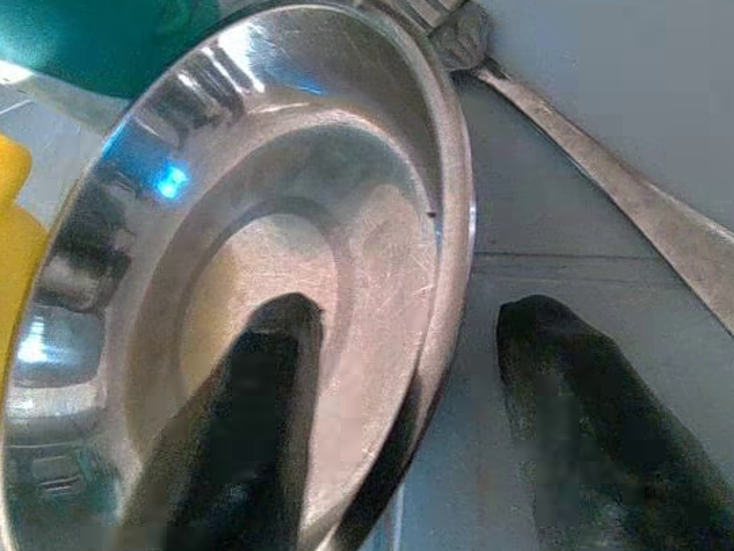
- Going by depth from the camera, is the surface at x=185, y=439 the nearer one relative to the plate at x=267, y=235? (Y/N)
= Y.
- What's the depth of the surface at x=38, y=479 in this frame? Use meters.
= 0.156
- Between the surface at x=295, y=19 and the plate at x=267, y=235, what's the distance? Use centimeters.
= 6.1
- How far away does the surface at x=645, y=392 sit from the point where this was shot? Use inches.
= 2.9
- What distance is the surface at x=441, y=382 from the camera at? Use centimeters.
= 7.8
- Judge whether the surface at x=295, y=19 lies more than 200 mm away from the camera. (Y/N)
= N.
